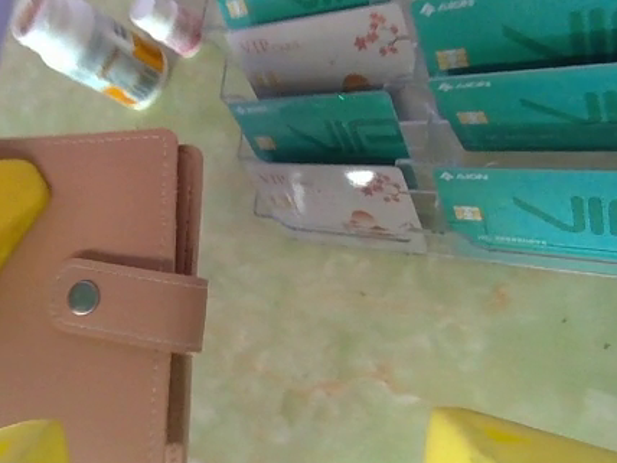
1. To blur out the white bottle located at 81,42 for privacy, which half of the image should I blur, right or left? Return JSON.
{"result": "left"}
2. After rotating the frame by 180°, which direction from the white VIP card located at 356,49, right or left, would you look to find the white bottle located at 81,42? Return JSON.
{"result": "right"}
